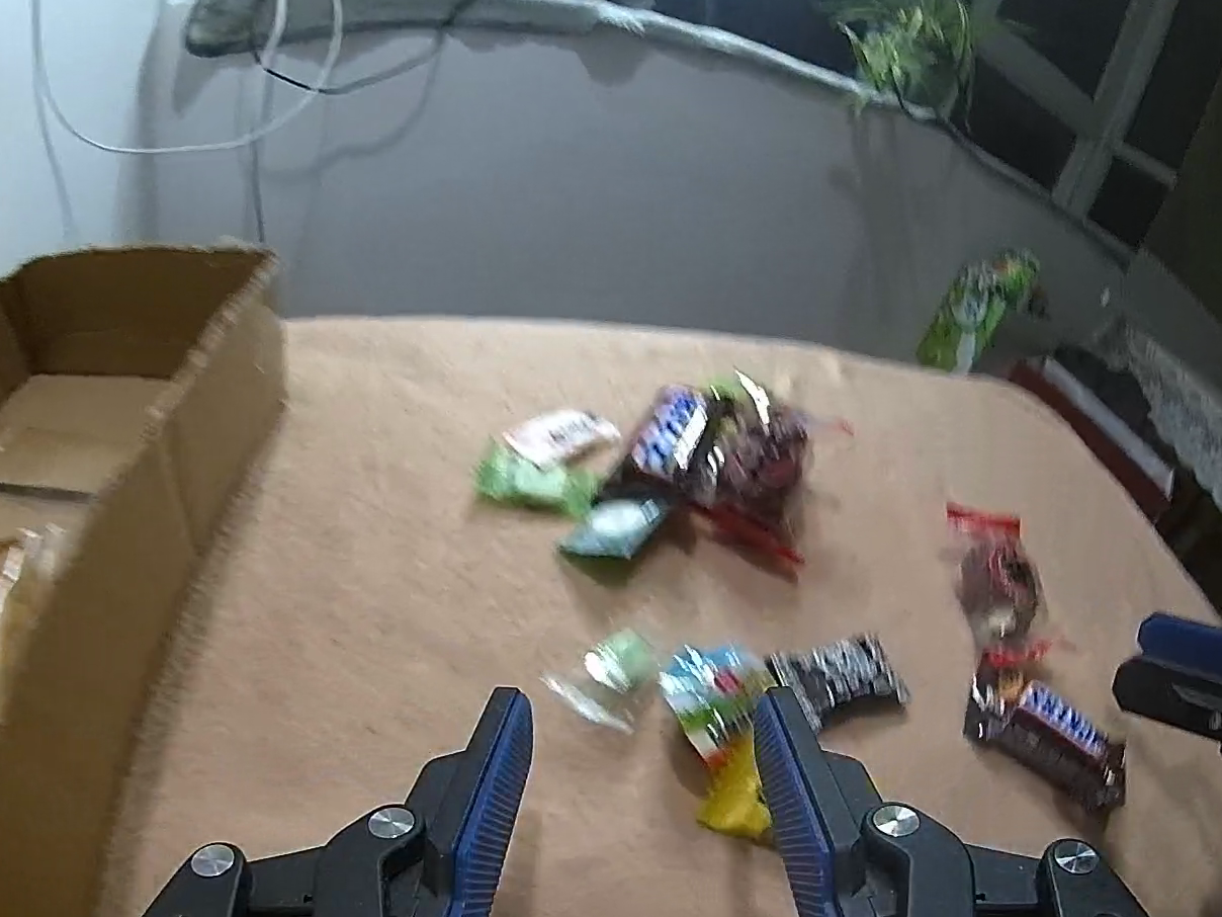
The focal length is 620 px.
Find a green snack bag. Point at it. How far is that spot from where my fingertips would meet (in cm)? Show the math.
Where the fingertips would meet: pixel (642, 705), depth: about 13.1 cm
Green snack bag: pixel (512, 480), depth: about 21.7 cm
Forward = object depth - fingertip depth = 21.7 - 13.1 = 8.6 cm
Right of the fingertips: about -4.6 cm
Down from the fingertips: about -5.7 cm
Distance = sqrt(forward^2 + right^2 + down^2) = sqrt(8.6^2 + (-4.6)^2 + (-5.7)^2) = 11.3 cm
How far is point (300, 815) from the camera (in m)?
0.124
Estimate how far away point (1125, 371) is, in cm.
96.4
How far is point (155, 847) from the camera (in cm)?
10.3
